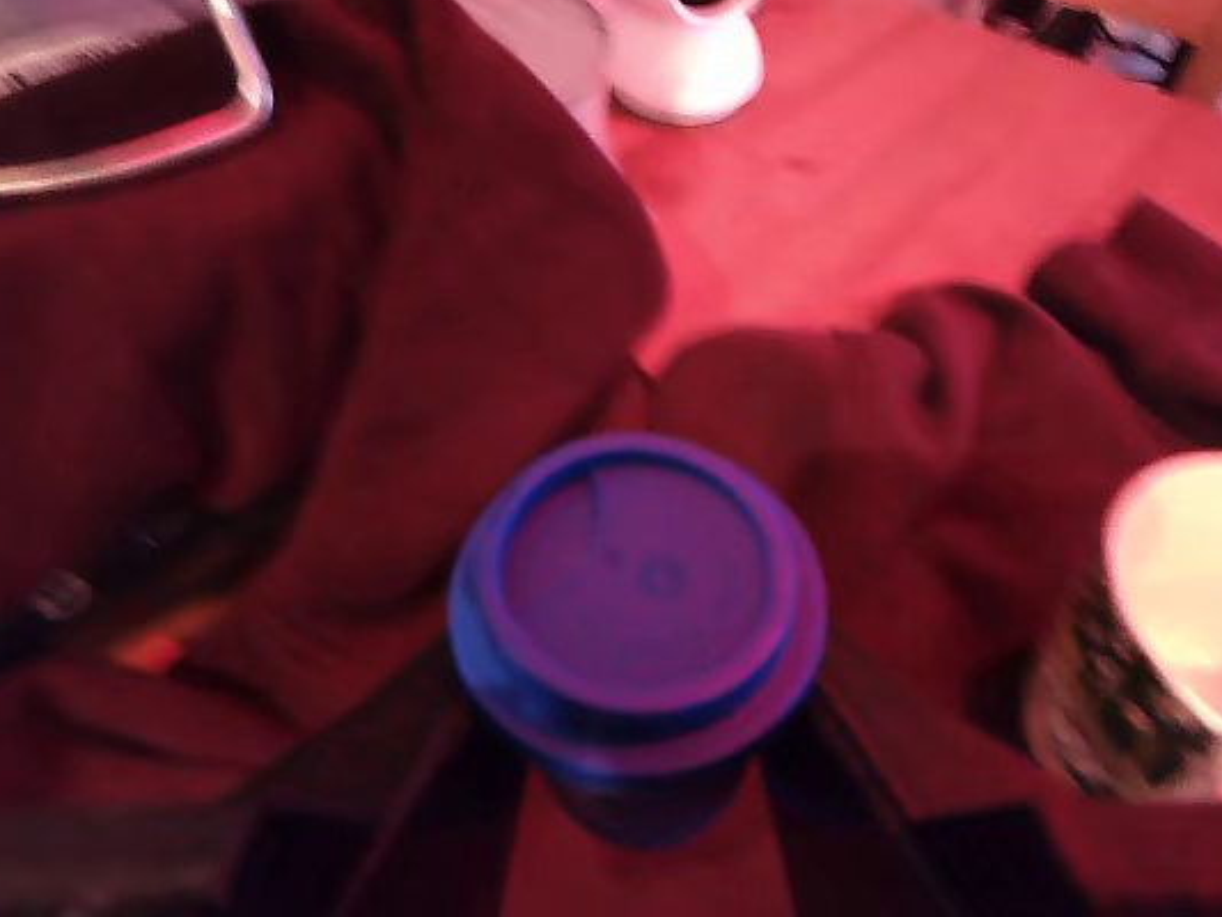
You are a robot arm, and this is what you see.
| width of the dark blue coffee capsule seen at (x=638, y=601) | 32 millimeters. |
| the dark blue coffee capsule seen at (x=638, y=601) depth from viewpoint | 90 millimeters. |
